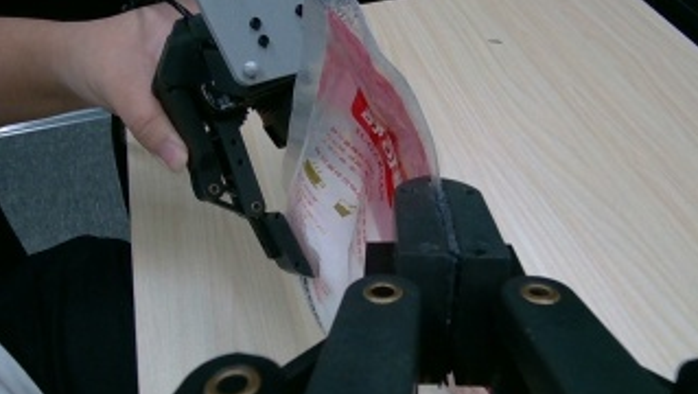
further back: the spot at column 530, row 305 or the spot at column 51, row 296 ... spot at column 51, row 296
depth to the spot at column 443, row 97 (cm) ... 45
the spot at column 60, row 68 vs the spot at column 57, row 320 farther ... spot at column 57, row 320
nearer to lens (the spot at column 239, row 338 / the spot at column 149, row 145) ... spot at column 149, row 145
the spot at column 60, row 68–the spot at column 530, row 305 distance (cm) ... 30
